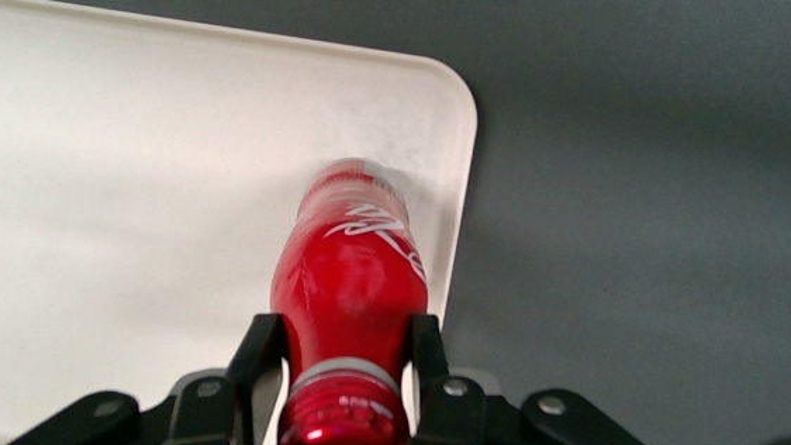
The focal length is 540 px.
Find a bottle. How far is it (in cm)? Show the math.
Location: (345, 292)
Edges: (285, 328), (408, 328)
Size in the image = 408 - 285 = 123 px
True size ≈ 3.2 cm
Distance from the camera = focal length * true size / size in the image = 540 * 3.2 / 123 = 14.0 cm
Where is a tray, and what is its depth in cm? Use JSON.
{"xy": [100, 186], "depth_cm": 31.6}
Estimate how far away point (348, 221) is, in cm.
16.7
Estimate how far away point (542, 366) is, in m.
0.305
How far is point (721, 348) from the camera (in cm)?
30.0
